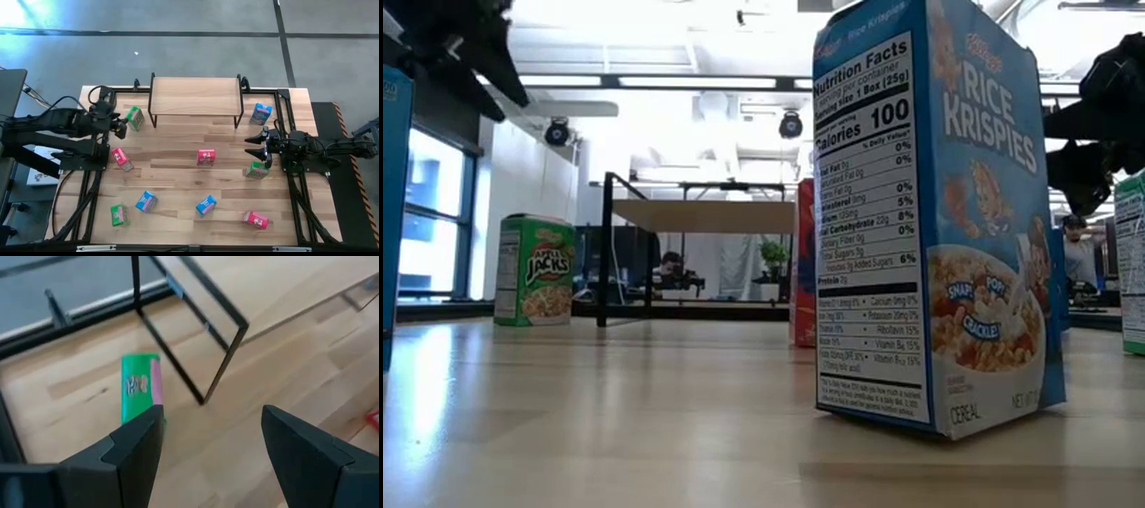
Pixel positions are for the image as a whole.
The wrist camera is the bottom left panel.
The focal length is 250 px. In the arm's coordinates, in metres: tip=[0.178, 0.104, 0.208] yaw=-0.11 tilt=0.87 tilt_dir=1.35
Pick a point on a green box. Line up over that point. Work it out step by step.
Green box: at (140, 388)
Spot straight below the gripper: (178, 478)
Offset right in the picture ≈ -0.046 m
Offset up in the picture ≈ 0.059 m
Picture right, in the arm's axes = (cos(yaw), sin(yaw)) = (cos(-0.11), sin(-0.11)) = (0.994, -0.110)
Picture up, in the arm's axes = (-sin(yaw), cos(yaw)) = (0.110, 0.994)
Move = offset right · picture right + offset up · picture up = -0.046 · (0.994, -0.110) + 0.059 · (0.110, 0.994) = (-0.039, 0.064) m
Target = tip + move = (0.178, 0.104) + (-0.039, 0.064) = (0.139, 0.168) m
Distance to move = √((-0.039)² + 0.064²) = 0.075 m
Lined up already (within 0.02 m)? 0.075 ≥ 0.02, so no
